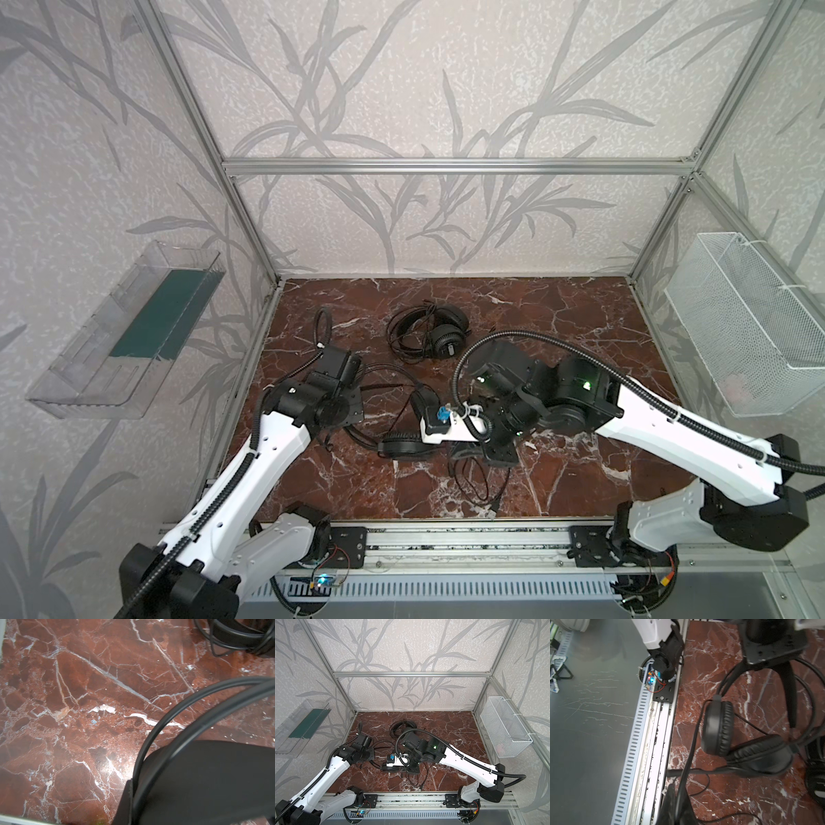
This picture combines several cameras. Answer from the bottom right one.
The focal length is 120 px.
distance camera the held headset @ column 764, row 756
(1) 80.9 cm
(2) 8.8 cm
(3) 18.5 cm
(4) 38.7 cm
(3)
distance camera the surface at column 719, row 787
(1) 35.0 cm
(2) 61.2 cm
(1)
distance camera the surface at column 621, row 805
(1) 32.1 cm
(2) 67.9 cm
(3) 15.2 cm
(1)
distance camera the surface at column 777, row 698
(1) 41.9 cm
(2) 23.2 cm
(1)
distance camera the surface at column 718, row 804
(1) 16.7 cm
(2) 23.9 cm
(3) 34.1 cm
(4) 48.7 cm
(3)
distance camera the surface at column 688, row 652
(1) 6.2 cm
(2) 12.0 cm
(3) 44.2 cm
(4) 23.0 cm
(3)
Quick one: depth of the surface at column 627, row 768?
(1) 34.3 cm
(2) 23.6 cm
(1)
